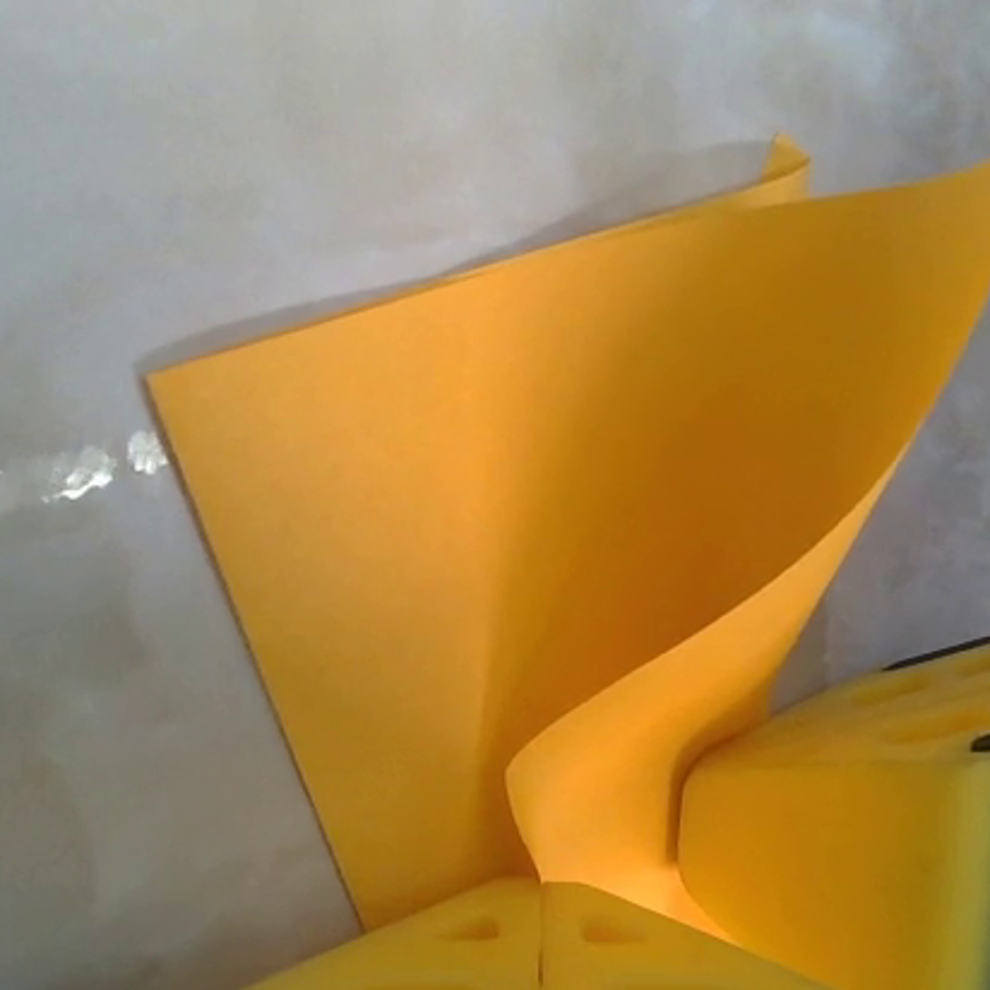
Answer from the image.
Straight-line distance, gripper fingertips to the orange-yellow paper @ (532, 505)?
1) 42 millimeters
2) 20 millimeters
3) 9 millimeters

1) 42 millimeters

